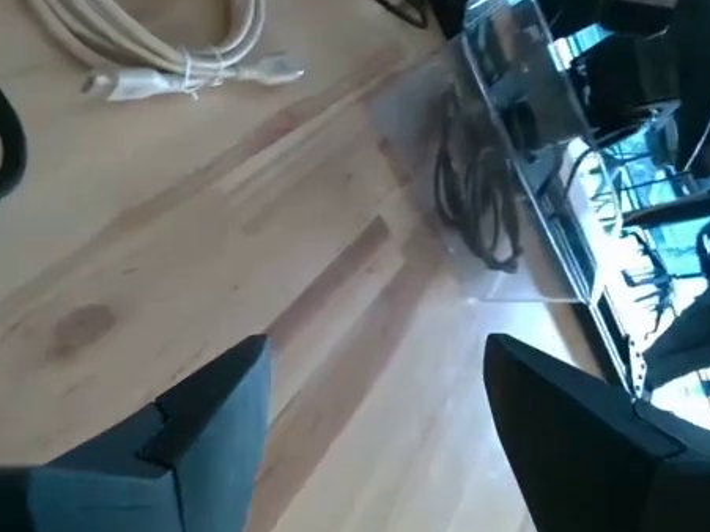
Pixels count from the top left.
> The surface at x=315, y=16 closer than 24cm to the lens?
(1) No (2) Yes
1
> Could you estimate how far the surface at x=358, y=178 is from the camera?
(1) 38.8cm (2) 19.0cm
1
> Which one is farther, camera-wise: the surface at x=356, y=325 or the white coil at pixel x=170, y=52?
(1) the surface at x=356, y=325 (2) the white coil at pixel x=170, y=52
1
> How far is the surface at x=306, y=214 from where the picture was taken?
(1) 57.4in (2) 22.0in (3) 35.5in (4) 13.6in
4
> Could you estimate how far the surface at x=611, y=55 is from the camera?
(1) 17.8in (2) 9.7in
1
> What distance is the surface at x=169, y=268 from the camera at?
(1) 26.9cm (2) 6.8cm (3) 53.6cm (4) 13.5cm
1
